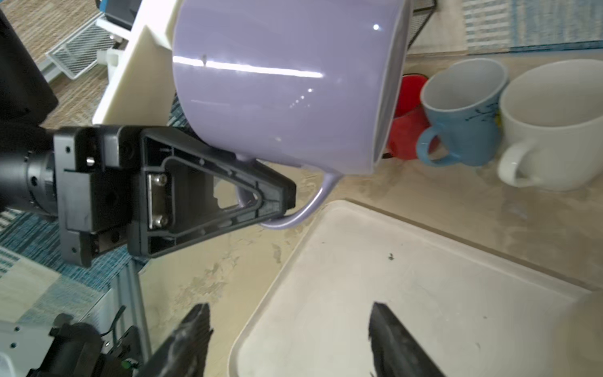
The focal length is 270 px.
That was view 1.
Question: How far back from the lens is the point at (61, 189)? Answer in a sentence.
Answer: The depth is 125 mm.

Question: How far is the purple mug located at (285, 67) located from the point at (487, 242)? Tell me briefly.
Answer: Around 305 mm.

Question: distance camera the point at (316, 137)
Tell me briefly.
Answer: Roughly 103 mm from the viewpoint.

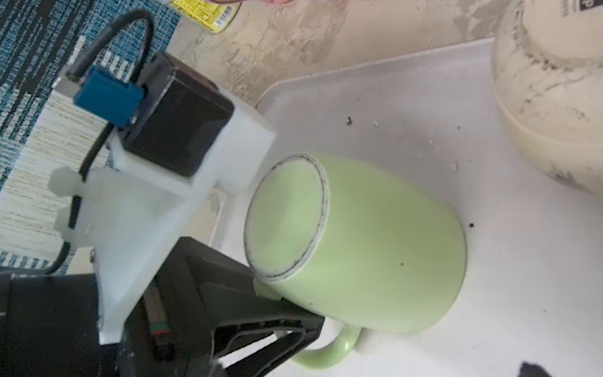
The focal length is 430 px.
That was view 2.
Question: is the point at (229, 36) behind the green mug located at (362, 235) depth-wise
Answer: yes

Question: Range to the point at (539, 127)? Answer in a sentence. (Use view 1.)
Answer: I'd say 241 mm.

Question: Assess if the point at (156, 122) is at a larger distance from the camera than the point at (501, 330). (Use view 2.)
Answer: no

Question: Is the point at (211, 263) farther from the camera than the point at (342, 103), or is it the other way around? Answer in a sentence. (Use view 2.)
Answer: The farther one is the point at (342, 103).

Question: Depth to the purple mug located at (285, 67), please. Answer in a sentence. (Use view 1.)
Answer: I'd say 94 mm.

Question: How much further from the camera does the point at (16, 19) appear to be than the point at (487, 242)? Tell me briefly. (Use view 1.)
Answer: Estimated 147 mm.

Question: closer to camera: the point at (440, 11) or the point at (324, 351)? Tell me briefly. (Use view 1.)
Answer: The point at (324, 351), I think.

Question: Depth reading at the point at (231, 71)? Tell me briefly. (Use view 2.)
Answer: Roughly 534 mm.

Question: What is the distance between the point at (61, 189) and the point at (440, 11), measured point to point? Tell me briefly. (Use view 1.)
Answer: Straight line: 589 mm.

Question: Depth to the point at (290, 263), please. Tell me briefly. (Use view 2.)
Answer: Somewhere near 195 mm.

